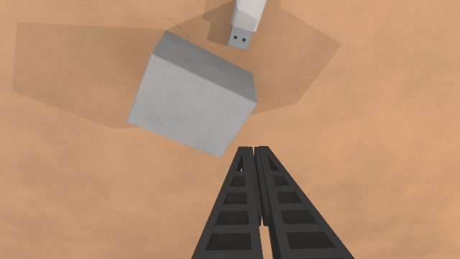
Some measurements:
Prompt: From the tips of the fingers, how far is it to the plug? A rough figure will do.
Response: roughly 87 mm

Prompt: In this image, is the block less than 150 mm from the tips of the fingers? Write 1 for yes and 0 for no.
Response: 1

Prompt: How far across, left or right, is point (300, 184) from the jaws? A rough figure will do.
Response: 57 mm right

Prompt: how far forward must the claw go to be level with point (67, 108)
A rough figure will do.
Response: roughly 96 mm

